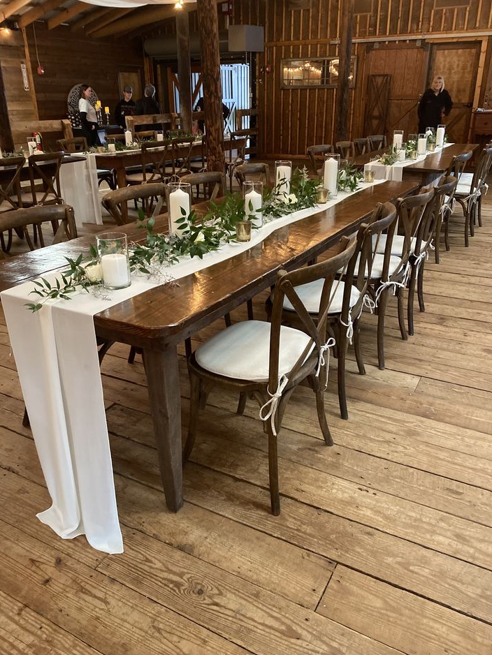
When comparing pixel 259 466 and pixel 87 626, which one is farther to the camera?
pixel 259 466

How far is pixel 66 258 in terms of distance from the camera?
208 centimetres

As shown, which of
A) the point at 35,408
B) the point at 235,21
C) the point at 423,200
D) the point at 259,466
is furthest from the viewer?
the point at 235,21

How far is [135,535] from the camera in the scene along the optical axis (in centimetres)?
178

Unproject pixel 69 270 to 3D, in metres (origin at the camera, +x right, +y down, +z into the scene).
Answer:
(-0.60, -0.19, 1.75)

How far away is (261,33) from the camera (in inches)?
418

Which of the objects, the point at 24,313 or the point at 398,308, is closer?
the point at 24,313

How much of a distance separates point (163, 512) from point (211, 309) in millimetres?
788

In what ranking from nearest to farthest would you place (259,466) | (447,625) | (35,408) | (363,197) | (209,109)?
(447,625) → (35,408) → (259,466) → (363,197) → (209,109)

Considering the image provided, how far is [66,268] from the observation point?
1.97 metres

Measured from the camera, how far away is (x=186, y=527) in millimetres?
1804

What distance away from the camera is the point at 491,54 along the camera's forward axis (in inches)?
363

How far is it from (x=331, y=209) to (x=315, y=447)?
4.69ft

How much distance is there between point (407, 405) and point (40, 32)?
10.9 m

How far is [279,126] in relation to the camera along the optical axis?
37.7ft

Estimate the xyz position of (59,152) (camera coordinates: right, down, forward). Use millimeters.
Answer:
(-1725, -1622, 4760)

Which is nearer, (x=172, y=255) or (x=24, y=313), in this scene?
(x=24, y=313)

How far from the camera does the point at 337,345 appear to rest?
2.35m

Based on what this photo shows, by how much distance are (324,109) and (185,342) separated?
9534mm

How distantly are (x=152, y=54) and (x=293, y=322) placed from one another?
37.7 feet

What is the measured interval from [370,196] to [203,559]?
2457 mm

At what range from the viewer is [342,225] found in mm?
2593

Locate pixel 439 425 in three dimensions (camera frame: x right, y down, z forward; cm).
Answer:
(87, 44, 232)
